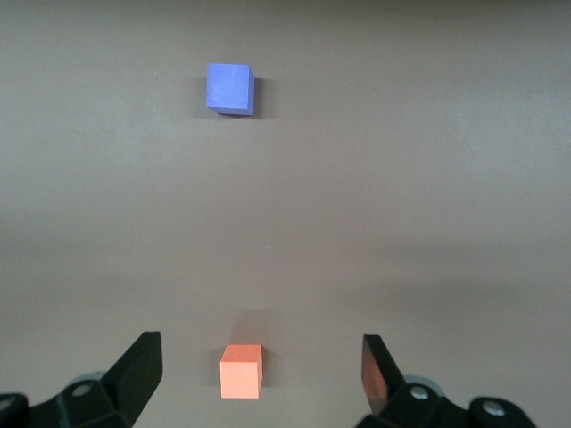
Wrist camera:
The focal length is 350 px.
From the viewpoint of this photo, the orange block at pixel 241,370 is 54 centimeters away.
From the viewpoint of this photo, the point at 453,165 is 55 centimeters away.
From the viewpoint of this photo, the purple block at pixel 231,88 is 49 centimeters away.
